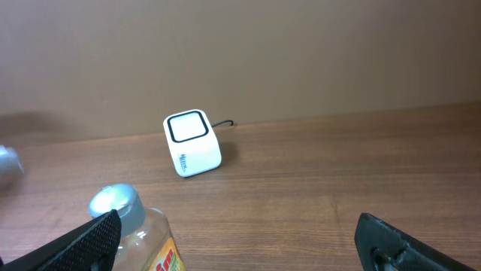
how far is the bottle at (x=147, y=252) away from the gripper tips
(in m) 0.108 metres
Along the line the hand is pointing, how far ahead of the fingertips does the silver cap at (x=117, y=196) lie? (in m) 0.056 metres
How far must the jaws travel forward to reach the level of the white scanner at (x=192, y=142)? (in m) 0.333 metres
Which way should the end effector shift to line up with the silver cap at (x=117, y=196), left or right? left
